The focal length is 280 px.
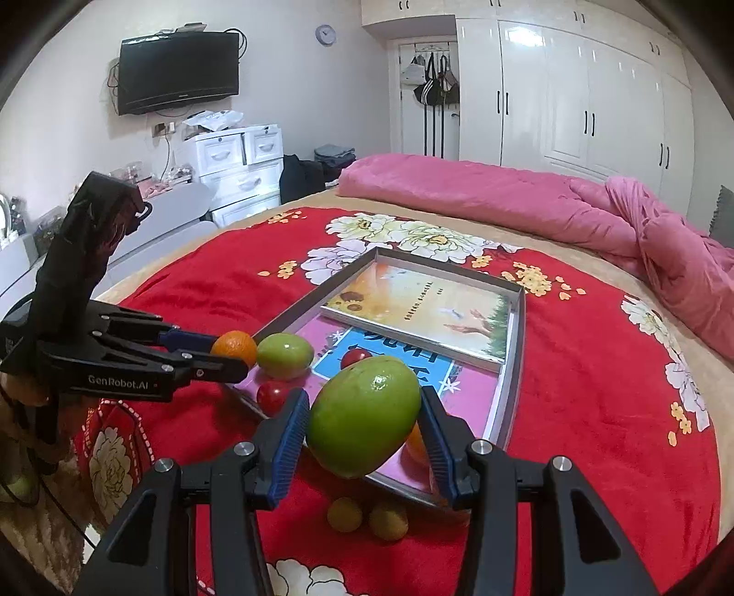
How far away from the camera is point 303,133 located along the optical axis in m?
1.860

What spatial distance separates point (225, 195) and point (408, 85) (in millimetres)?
2715

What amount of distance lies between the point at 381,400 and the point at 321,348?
19.1 centimetres

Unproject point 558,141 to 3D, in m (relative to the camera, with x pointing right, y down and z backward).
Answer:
(1.660, -1.535, -1.612)

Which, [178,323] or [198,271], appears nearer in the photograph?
[178,323]

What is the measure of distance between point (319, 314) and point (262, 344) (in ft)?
0.330

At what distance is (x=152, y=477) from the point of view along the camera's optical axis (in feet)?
0.168

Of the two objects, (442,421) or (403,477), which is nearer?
(442,421)

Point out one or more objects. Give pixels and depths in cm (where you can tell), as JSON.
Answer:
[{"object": "round clock", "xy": [325, 35]}, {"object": "green fruit", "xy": [364, 415], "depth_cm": 8.9}, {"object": "wall TV", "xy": [179, 71]}]

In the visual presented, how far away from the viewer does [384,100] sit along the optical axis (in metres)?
2.529

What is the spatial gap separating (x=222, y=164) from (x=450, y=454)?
1543 mm

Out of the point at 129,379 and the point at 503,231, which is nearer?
the point at 129,379

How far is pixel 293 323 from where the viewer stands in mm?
290

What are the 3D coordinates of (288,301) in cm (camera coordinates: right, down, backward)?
(-9.3, -2.3, -33.6)

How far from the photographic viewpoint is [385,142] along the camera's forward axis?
113.03 inches

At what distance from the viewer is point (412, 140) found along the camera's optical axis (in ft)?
9.367

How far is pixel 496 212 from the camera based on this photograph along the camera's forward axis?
609mm

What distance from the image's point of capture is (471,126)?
1.963 metres
